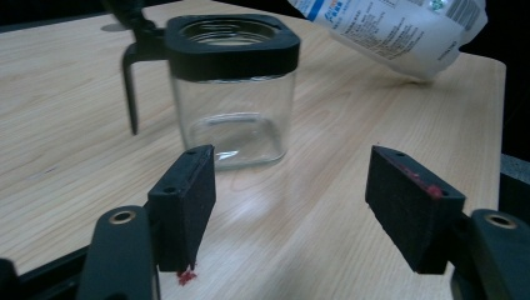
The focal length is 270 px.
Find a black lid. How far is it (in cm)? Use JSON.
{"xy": [221, 46], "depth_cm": 13.4}
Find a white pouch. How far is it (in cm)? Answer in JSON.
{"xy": [409, 34], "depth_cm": 24.7}
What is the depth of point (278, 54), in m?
0.14
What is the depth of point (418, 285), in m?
0.13
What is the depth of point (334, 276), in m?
0.13
